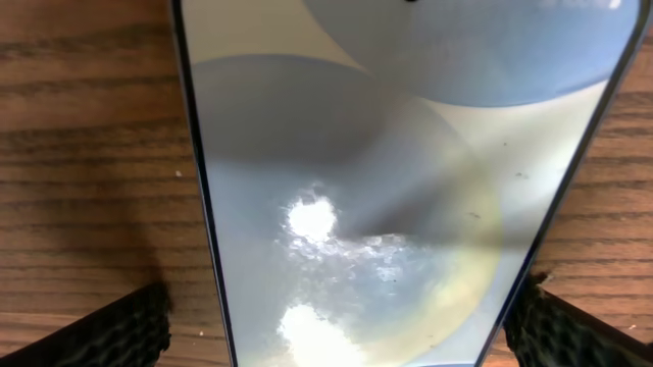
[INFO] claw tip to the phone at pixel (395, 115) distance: 5.7 cm.
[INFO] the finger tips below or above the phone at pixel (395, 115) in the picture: Below.
